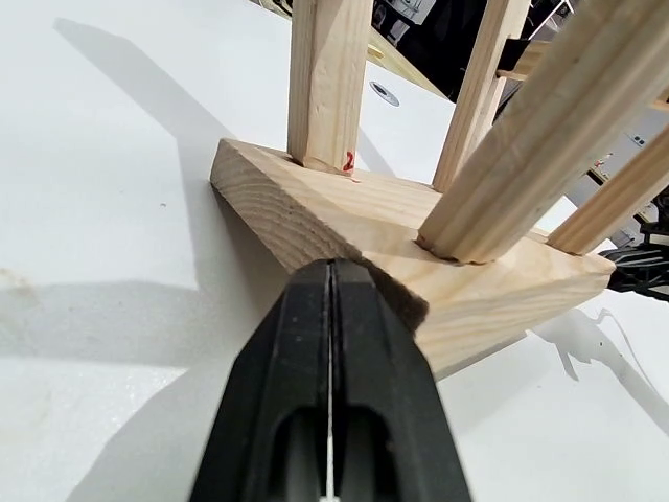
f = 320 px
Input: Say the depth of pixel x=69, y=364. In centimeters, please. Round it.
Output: 9
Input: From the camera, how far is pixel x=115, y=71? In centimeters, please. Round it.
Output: 18
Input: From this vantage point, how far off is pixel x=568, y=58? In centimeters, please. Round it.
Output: 9
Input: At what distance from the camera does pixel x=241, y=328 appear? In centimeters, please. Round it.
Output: 13
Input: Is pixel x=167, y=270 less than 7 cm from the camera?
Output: No
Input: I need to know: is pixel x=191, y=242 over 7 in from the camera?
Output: No
